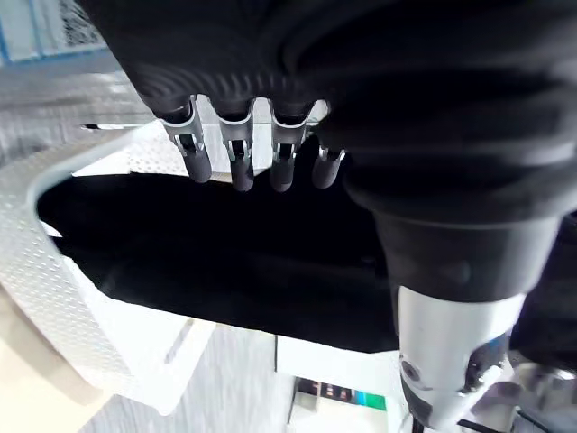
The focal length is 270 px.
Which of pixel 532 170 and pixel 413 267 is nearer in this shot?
pixel 532 170

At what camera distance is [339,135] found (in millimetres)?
64

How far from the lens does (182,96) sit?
8.4 cm

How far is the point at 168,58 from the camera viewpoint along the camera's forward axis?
0.07 metres

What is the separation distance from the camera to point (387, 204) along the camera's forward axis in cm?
6.2

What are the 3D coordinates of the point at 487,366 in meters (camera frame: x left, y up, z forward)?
(-0.058, -0.042, 0.083)

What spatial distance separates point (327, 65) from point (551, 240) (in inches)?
2.51

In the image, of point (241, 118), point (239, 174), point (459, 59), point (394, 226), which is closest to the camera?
point (459, 59)

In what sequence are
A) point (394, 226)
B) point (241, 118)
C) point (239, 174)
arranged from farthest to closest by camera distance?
point (239, 174)
point (241, 118)
point (394, 226)

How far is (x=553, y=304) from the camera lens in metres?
0.17

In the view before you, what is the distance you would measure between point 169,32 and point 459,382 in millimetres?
124

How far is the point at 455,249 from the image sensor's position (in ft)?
0.21

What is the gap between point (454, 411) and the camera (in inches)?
3.78

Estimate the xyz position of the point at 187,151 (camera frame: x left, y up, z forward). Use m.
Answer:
(0.054, 0.037, 0.135)

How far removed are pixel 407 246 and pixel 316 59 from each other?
0.05 meters

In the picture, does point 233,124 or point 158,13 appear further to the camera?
point 233,124

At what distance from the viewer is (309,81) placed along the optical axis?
6.1 cm

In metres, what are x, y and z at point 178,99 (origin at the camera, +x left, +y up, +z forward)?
(0.037, 0.040, 0.086)

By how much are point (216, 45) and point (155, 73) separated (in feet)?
0.07

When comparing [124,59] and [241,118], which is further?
[241,118]

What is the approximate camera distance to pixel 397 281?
0.256 feet

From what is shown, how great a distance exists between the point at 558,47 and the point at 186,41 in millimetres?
69

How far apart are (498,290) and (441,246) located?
1.9 cm
